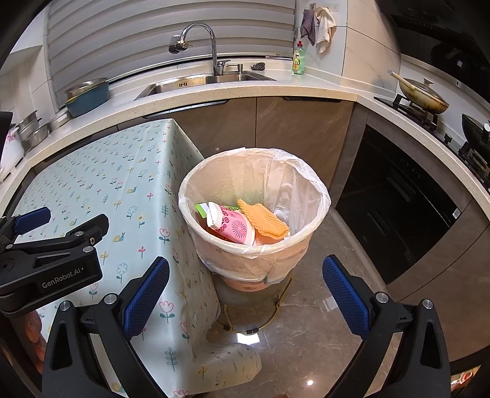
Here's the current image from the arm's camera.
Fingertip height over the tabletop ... 0.07m
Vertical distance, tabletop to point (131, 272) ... 0.00m
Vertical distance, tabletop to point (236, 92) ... 0.05m
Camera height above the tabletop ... 0.19m
